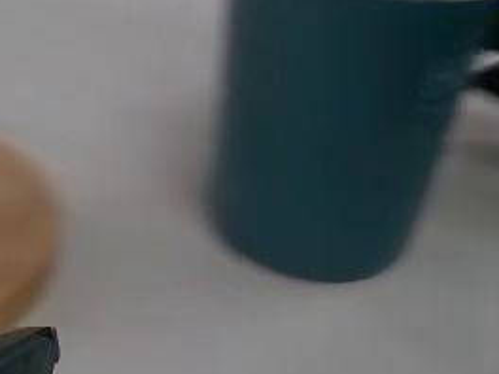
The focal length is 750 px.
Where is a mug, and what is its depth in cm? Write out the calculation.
Pixel: (326, 108)
Edge pixels: (224, 82), (454, 105)
Span in pixels = √((454 − 224)² + (105 − 82)²) = 231 px
Physical span ≈ 6.6 cm
Depth = focal length × physical span ÷ span in pixels = 750 × 6.6 ÷ 231 = 21.4 cm
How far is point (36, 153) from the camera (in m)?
0.276
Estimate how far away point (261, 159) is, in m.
0.220
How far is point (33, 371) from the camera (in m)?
0.093
